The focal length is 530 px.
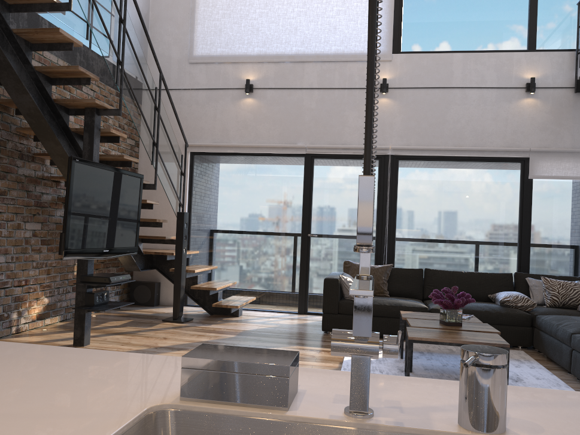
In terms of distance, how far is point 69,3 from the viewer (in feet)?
12.1

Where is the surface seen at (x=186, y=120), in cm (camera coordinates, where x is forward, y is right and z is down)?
(702, -137, -128)

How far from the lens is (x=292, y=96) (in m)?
6.81

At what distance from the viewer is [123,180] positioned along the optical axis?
465cm

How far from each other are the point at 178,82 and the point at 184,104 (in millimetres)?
309

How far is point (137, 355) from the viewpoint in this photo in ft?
4.19

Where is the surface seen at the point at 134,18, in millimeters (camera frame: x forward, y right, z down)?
(6720, -1958, -2516)

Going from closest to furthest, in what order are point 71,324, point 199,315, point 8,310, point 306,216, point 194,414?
point 194,414 < point 8,310 < point 71,324 < point 199,315 < point 306,216

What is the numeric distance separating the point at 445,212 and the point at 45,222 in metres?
4.51

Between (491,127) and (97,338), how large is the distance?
497cm

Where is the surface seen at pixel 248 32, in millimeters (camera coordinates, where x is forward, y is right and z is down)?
(6916, -536, -2398)

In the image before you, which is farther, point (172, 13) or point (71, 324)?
point (172, 13)

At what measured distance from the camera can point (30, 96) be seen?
403 centimetres

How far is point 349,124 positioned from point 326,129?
30 cm

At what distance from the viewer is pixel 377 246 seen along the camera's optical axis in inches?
261

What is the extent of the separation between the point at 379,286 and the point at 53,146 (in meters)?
3.55

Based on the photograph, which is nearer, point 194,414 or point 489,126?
point 194,414

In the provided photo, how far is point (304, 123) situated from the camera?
677cm

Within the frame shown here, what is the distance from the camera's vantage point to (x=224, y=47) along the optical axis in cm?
696

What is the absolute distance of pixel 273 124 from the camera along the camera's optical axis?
683cm

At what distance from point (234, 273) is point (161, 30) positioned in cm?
339

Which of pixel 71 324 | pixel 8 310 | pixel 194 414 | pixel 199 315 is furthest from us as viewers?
pixel 199 315
